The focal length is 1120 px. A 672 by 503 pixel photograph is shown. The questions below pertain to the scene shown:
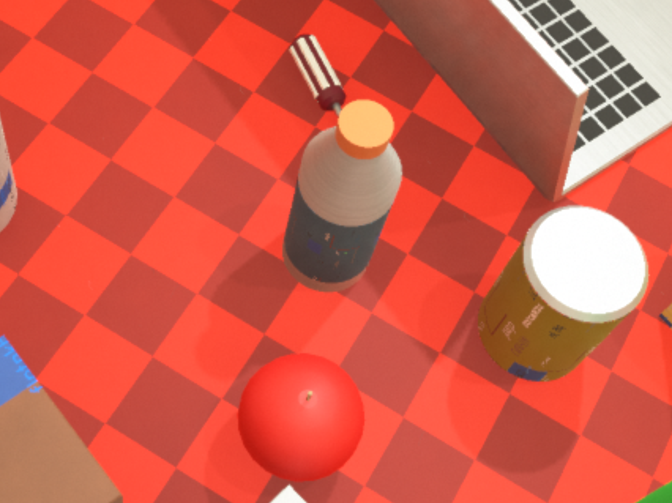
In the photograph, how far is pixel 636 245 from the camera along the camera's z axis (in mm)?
650

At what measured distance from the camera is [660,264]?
77.5cm

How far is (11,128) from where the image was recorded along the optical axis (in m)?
0.75

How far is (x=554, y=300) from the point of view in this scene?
0.63 metres

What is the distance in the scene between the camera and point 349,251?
67.6 cm

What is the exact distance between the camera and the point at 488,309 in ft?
2.32

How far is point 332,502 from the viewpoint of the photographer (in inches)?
26.40
